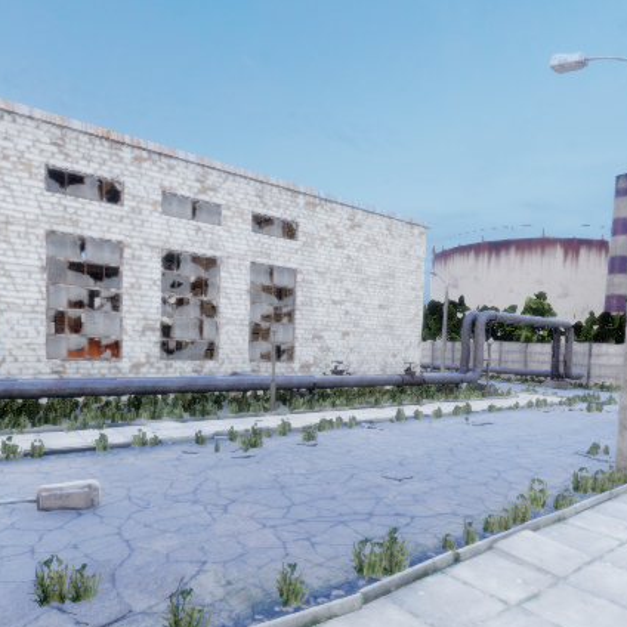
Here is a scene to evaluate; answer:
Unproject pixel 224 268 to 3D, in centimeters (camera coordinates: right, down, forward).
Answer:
(-437, -207, 2427)

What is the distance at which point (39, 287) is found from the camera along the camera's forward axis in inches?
774

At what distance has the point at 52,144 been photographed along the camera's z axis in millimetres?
20341

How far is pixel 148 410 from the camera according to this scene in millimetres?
16023

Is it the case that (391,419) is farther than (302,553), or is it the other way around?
(391,419)

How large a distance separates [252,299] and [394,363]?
10029 mm

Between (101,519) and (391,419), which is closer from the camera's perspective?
(101,519)

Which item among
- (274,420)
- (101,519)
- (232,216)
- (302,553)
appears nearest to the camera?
(302,553)

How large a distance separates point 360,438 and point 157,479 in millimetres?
6452

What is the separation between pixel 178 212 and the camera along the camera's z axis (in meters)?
31.1

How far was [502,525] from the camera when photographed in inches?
263

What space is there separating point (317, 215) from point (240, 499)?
21581 mm

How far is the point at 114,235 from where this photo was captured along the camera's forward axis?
70.3 feet

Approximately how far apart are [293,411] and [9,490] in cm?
1111

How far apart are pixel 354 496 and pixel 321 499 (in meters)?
0.63

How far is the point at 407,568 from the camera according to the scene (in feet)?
16.9

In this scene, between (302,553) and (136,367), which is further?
(136,367)

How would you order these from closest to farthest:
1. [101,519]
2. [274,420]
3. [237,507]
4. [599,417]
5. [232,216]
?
[101,519] < [237,507] < [274,420] < [599,417] < [232,216]

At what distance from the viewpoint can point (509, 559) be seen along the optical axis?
5.70 meters

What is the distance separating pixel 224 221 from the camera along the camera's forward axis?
24.4 m

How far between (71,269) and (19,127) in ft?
59.5

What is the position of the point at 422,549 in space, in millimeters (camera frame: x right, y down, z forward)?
(1482, 3220, 6006)

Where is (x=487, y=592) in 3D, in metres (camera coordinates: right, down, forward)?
(1.97, 3.15, 4.88)
